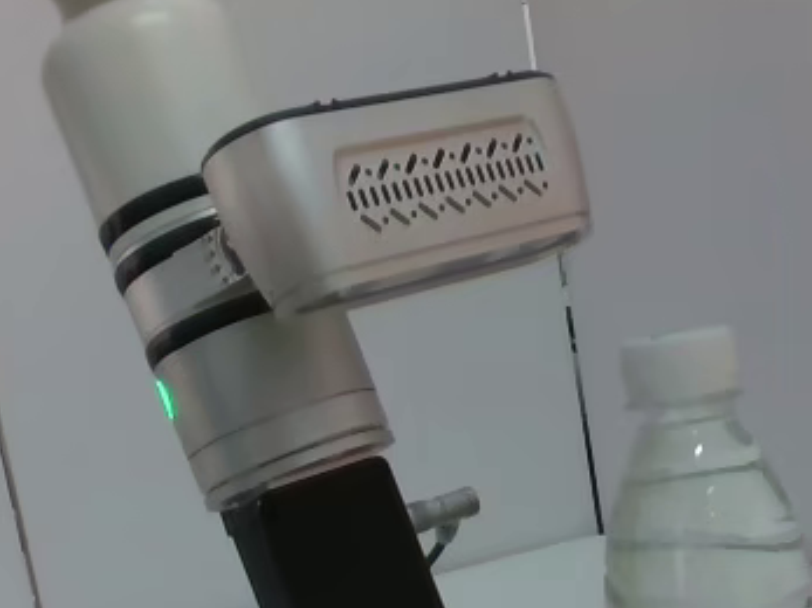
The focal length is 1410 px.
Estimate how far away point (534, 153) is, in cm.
34.0
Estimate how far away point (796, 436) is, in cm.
85.9
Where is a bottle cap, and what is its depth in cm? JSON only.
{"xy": [689, 365], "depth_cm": 38.2}
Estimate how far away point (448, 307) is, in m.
0.98
